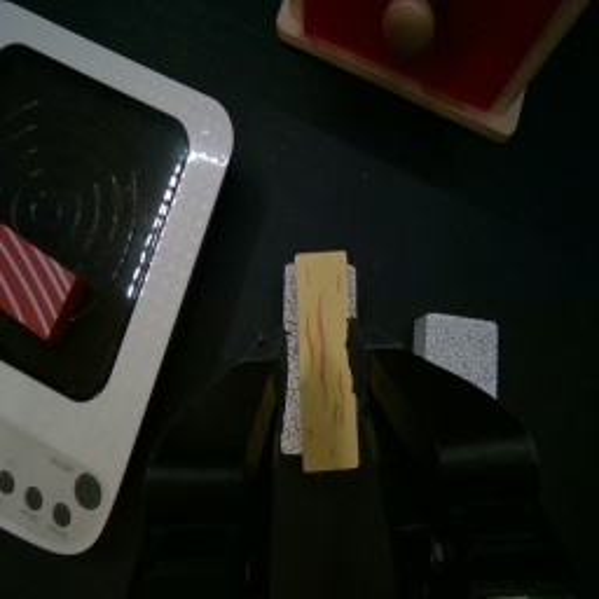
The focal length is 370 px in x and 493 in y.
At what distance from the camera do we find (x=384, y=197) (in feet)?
0.67

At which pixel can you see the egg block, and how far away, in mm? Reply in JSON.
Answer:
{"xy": [321, 366], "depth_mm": 165}

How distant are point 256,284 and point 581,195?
0.18m

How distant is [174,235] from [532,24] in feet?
0.57

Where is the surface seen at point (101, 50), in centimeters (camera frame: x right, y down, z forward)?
(-10.2, -9.7, 18.8)

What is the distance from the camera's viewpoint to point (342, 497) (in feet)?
0.60

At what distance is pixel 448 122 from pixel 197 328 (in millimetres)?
166

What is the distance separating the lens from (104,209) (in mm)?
179

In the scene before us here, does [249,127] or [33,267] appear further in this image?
[249,127]

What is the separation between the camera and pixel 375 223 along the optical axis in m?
0.20

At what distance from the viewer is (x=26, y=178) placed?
183 mm

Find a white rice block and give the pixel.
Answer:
[354, 291]

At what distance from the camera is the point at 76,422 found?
16.5 centimetres

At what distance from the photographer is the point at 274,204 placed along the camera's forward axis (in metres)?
0.21

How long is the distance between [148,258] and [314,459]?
4.12 inches

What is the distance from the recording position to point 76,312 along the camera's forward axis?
0.17 m

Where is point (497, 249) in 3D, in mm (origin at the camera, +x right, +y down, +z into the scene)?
(108, -21, 198)
